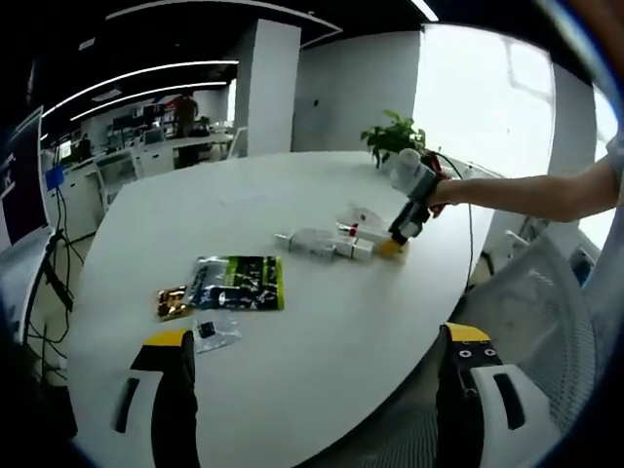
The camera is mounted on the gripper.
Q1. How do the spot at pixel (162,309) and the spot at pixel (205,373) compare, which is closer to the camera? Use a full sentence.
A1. Comparing the spot at pixel (162,309) with the spot at pixel (205,373), the nearer to the camera is the spot at pixel (205,373).

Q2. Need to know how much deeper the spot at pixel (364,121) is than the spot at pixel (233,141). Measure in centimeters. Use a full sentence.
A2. Relative to the camera, the spot at pixel (364,121) is deeper than the spot at pixel (233,141) by 92.2 cm.

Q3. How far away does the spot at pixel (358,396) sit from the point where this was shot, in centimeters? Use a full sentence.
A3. Looking through the camera, the spot at pixel (358,396) is about 17.6 cm away.

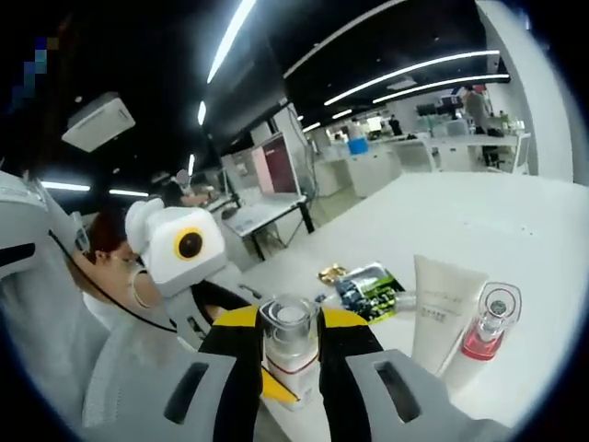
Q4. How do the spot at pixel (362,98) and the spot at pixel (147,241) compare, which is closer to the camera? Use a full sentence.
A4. Comparing the spot at pixel (362,98) with the spot at pixel (147,241), the nearer to the camera is the spot at pixel (147,241).

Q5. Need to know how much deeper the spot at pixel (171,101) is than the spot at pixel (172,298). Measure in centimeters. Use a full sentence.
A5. Relative to the camera, the spot at pixel (171,101) is deeper than the spot at pixel (172,298) by 202.7 cm.

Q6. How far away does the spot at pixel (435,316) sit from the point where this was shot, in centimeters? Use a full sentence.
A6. Looking through the camera, the spot at pixel (435,316) is about 10.8 cm away.

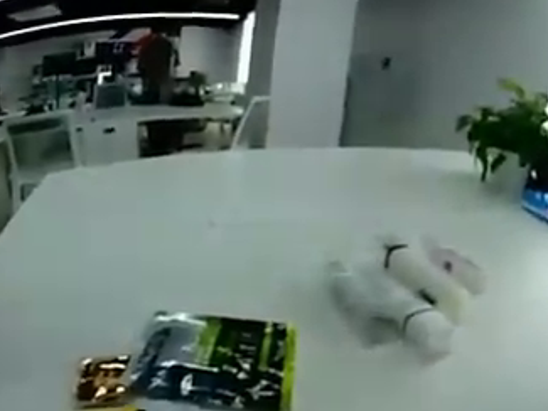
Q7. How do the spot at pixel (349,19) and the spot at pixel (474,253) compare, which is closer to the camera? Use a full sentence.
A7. Comparing the spot at pixel (349,19) with the spot at pixel (474,253), the nearer to the camera is the spot at pixel (474,253).

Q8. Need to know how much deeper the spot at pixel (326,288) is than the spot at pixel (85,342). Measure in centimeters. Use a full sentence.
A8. Relative to the camera, the spot at pixel (326,288) is deeper than the spot at pixel (85,342) by 10.8 cm.

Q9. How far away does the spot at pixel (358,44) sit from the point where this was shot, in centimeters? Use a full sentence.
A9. Looking through the camera, the spot at pixel (358,44) is about 364.8 cm away.

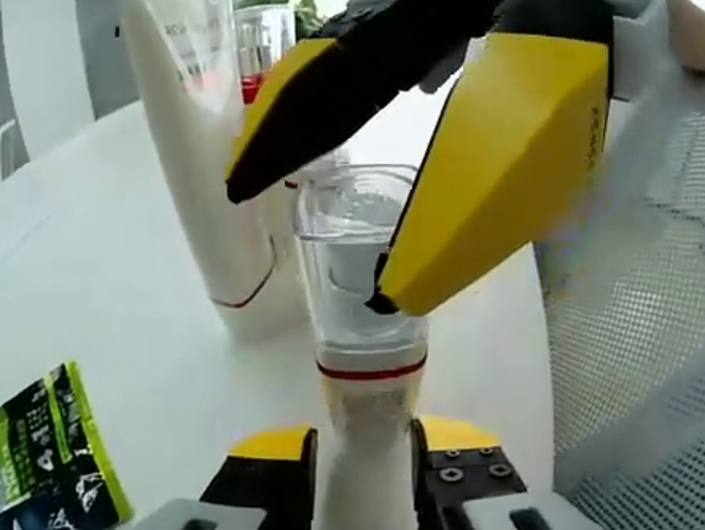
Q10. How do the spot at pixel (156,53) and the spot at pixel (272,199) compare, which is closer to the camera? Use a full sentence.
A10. Comparing the spot at pixel (156,53) with the spot at pixel (272,199), the nearer to the camera is the spot at pixel (156,53).

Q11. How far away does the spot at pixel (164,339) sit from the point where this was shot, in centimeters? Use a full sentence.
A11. Looking through the camera, the spot at pixel (164,339) is about 18.4 cm away.

